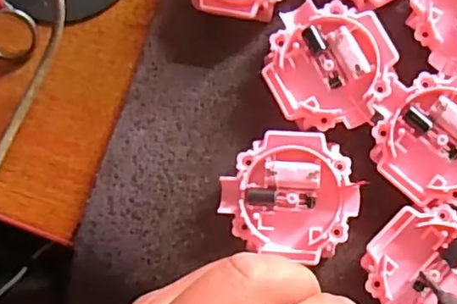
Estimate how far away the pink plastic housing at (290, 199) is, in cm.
23.7
